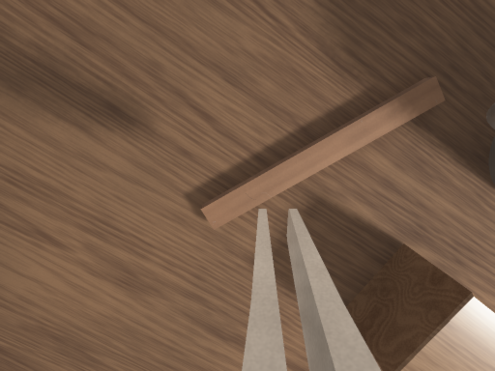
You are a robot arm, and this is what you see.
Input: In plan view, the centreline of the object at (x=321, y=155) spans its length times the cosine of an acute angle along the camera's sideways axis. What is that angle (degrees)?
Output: 30 deg
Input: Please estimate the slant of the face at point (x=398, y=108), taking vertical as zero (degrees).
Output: 90 deg
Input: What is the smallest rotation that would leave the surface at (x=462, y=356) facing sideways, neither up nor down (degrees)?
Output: 90 deg
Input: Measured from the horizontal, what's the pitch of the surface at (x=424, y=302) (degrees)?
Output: 90 deg
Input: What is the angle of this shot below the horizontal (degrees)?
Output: 77 deg
